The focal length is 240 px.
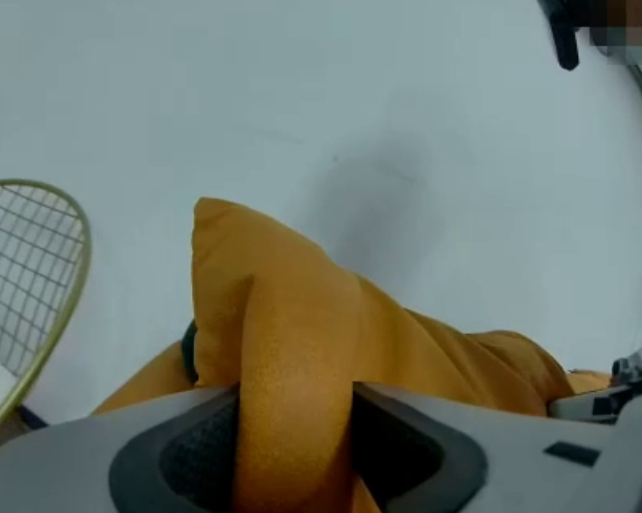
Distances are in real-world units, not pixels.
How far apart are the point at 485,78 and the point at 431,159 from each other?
12.56 inches

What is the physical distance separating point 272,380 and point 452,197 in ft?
1.62

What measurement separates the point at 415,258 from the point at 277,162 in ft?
1.01

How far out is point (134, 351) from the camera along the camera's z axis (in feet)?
1.09

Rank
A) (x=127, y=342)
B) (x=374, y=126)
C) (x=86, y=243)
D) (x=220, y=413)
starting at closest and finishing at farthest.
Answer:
1. (x=220, y=413)
2. (x=86, y=243)
3. (x=127, y=342)
4. (x=374, y=126)

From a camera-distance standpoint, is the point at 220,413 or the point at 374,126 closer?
the point at 220,413

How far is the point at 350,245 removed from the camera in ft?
1.38

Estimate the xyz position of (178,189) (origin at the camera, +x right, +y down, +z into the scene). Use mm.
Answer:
(-239, -115, 358)

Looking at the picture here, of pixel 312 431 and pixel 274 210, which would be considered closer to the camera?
pixel 312 431

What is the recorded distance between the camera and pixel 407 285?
0.44 meters

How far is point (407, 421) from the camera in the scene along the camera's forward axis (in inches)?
2.78

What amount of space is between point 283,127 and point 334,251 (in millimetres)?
238

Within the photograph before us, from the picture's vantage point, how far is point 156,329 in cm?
34.3

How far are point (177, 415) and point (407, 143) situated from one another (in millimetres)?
509

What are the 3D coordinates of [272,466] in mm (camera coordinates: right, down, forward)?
(-18, 83, 75)

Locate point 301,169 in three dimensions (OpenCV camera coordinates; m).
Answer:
(-0.033, -0.152, 0.400)

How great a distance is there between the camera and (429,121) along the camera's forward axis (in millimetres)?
439

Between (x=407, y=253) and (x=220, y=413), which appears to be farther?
(x=407, y=253)

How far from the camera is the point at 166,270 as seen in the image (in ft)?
1.15

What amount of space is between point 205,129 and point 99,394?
543mm

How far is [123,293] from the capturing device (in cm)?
33.3

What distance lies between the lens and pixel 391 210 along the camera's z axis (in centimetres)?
43.3

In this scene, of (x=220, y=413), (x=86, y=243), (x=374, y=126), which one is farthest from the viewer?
(x=374, y=126)
